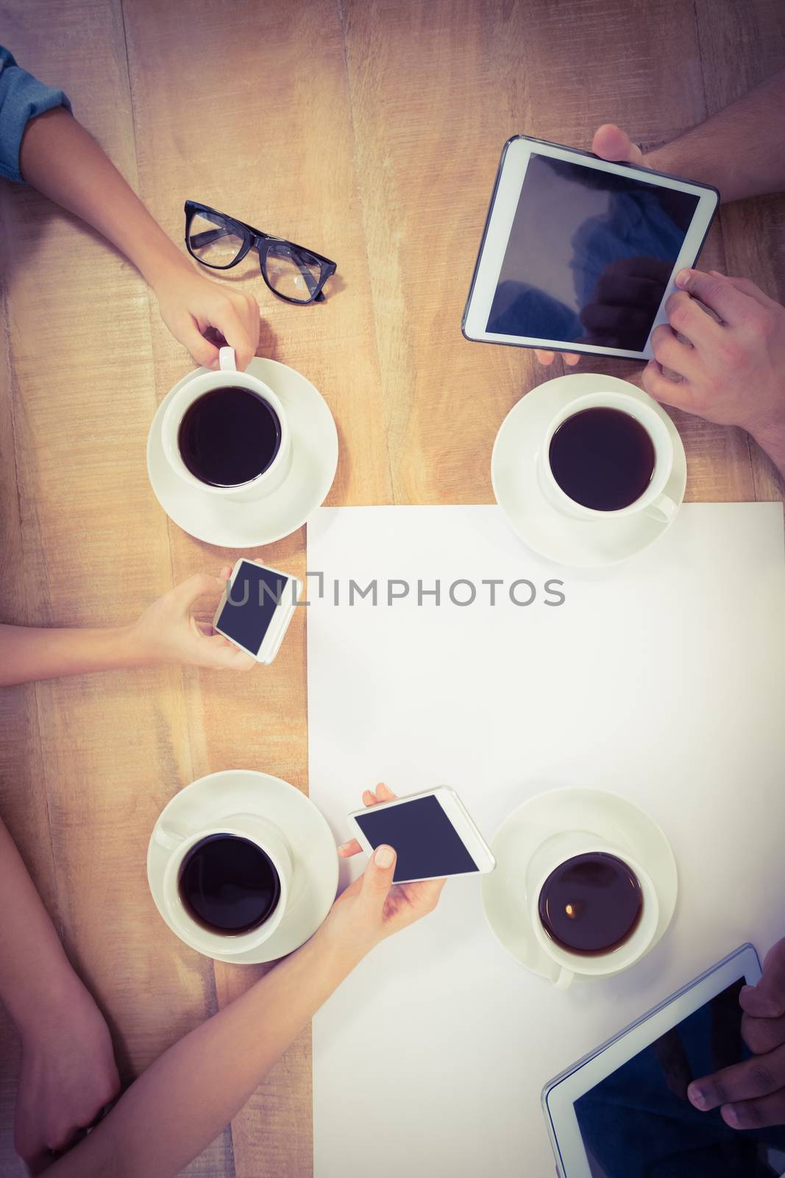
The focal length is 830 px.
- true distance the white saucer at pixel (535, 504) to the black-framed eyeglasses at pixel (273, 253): 31.7 centimeters
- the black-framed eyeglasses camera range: 72.7 centimeters
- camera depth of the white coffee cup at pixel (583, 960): 63.7 centimeters
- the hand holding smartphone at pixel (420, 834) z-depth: 63.8 centimeters
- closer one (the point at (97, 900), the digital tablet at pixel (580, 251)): the digital tablet at pixel (580, 251)
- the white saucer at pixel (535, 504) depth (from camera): 69.4 centimeters
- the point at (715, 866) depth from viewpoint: 72.6 centimeters
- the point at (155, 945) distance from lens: 73.7 centimeters
